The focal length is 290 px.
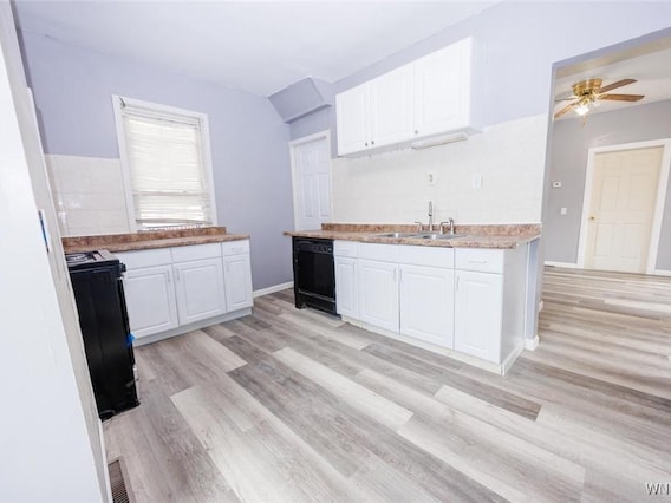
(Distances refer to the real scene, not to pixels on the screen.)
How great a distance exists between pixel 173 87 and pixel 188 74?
0.73 feet

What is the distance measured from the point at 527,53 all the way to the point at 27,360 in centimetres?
298

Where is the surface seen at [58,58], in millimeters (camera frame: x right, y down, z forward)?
(-2319, -1617, 2451)

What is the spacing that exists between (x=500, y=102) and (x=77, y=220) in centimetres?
368

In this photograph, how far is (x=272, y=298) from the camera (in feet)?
12.6

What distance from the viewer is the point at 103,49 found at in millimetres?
2611

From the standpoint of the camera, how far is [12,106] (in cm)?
61

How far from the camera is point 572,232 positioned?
501cm

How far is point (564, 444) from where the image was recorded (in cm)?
139

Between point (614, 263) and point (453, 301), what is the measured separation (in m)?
4.61

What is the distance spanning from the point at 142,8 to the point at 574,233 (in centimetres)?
640

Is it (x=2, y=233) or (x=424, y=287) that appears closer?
(x=2, y=233)

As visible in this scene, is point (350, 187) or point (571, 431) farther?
point (350, 187)

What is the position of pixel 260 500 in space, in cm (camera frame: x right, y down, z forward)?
(-30, 101, 118)

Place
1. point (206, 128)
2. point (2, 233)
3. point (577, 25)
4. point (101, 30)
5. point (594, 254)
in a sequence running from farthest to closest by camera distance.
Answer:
point (594, 254)
point (206, 128)
point (101, 30)
point (577, 25)
point (2, 233)

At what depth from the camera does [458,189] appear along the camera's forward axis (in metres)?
2.53

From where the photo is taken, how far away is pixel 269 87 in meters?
3.51

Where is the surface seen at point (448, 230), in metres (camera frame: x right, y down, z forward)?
(1.01, -0.19, 2.59)

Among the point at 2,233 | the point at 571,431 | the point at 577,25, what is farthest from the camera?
the point at 577,25

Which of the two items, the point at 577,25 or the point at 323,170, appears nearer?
the point at 577,25

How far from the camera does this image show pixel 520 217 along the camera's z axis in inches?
87.0

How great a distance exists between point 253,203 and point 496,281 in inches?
117

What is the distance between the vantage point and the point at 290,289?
421 centimetres
